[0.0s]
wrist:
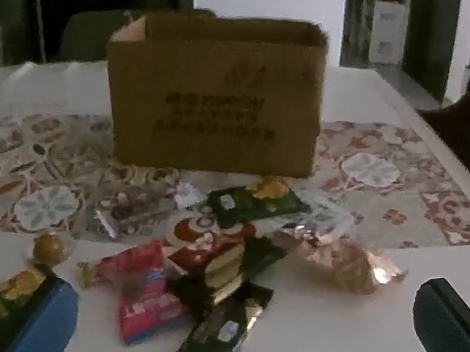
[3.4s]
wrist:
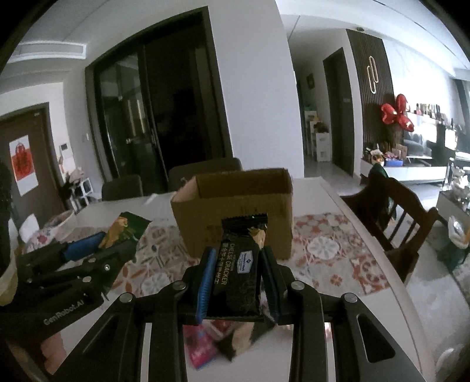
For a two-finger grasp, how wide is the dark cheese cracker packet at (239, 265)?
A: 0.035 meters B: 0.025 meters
B
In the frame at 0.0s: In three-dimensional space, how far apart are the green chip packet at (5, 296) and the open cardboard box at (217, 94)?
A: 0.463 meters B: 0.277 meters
B
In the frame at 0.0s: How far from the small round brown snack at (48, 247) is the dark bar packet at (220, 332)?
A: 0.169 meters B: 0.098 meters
A
